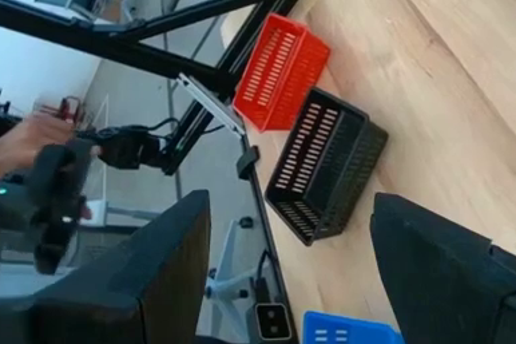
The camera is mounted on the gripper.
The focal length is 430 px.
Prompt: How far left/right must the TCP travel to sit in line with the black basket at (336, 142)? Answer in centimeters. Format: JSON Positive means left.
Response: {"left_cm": -8.7}

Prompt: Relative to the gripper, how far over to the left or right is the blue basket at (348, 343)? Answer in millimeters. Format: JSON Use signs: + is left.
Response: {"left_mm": -84}

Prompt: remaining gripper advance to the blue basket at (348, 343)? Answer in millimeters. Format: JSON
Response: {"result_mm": 247}

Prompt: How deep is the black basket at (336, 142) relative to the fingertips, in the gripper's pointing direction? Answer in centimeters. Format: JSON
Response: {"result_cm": 40.3}

